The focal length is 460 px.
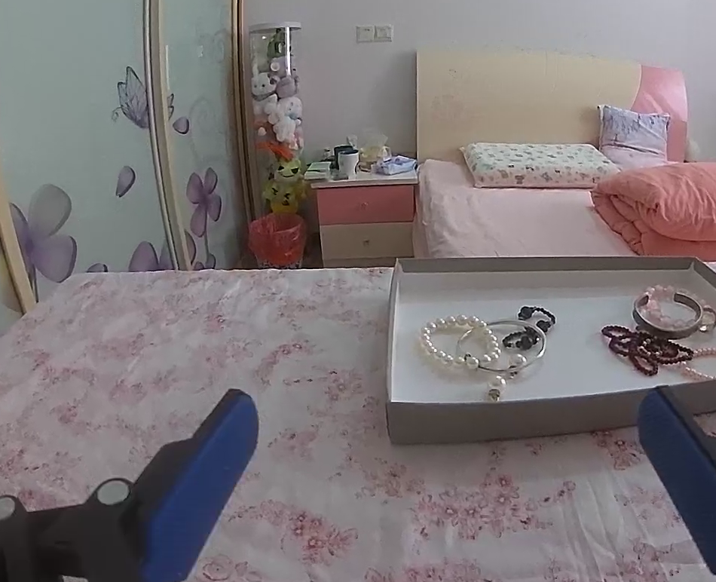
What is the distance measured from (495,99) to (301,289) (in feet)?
6.350

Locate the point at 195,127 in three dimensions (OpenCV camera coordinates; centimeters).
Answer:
(-67.5, -63.4, 170.2)

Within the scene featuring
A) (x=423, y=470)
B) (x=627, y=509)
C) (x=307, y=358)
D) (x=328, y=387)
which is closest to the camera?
(x=627, y=509)

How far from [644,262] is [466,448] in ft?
0.986

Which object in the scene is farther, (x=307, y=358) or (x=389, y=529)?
(x=307, y=358)

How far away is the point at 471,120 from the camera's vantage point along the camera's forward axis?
2.077 m

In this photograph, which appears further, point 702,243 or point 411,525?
point 702,243

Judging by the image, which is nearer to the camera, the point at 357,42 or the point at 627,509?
the point at 627,509

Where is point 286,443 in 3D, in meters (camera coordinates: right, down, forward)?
(-0.049, 0.097, 0.284)

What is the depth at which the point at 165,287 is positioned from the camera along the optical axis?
0.500m

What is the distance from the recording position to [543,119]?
2035mm

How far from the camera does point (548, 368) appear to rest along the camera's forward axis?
0.324 metres

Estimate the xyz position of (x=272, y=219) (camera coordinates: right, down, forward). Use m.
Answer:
(-0.409, -0.331, 2.145)

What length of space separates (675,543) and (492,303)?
27.4cm

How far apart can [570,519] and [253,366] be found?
25.4cm

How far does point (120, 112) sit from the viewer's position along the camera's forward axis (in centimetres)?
119.8

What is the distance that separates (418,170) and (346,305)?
5.785 ft

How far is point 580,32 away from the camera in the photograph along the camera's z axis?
1.886 meters

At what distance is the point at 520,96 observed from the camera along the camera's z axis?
200.6 cm

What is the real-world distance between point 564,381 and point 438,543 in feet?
0.526

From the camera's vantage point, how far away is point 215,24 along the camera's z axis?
176.0 centimetres

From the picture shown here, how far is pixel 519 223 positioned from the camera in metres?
1.434

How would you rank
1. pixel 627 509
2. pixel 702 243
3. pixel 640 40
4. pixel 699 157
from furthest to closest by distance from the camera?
pixel 699 157 → pixel 640 40 → pixel 702 243 → pixel 627 509
